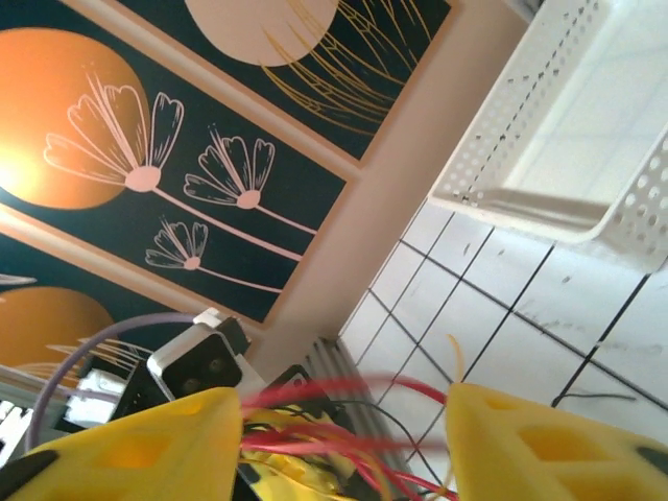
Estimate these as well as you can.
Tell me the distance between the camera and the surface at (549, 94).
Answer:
512 millimeters
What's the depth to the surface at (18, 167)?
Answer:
615 millimeters
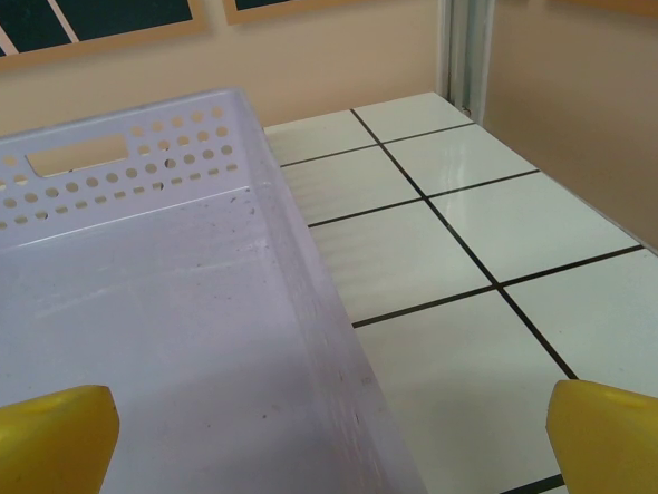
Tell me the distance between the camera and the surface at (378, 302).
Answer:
249 millimeters
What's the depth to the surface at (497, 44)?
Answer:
442 millimeters
